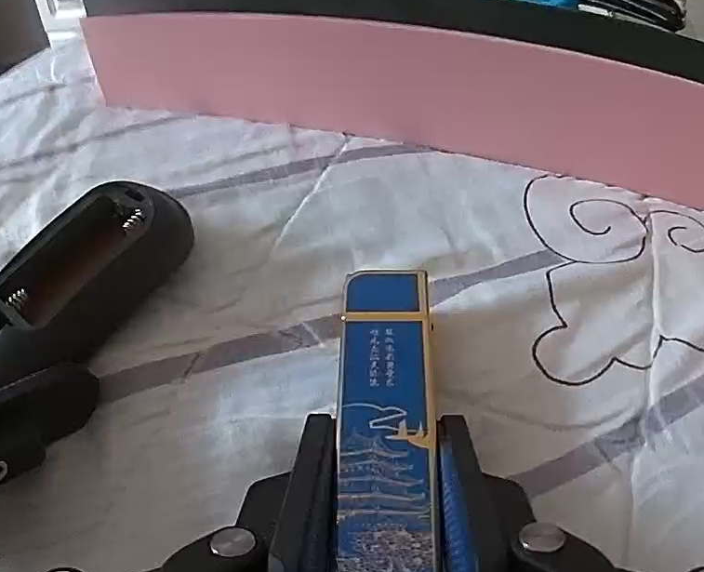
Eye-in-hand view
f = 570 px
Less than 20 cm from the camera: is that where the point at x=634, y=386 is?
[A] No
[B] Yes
[B] Yes
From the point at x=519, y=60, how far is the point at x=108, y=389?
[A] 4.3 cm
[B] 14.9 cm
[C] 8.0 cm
[B] 14.9 cm
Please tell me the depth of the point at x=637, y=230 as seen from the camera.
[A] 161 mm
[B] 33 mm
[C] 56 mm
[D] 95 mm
[A] 161 mm
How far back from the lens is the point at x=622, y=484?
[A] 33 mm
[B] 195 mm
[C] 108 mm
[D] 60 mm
[C] 108 mm
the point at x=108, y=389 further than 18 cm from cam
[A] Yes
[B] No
[B] No
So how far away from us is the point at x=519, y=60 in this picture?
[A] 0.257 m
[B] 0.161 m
[B] 0.161 m
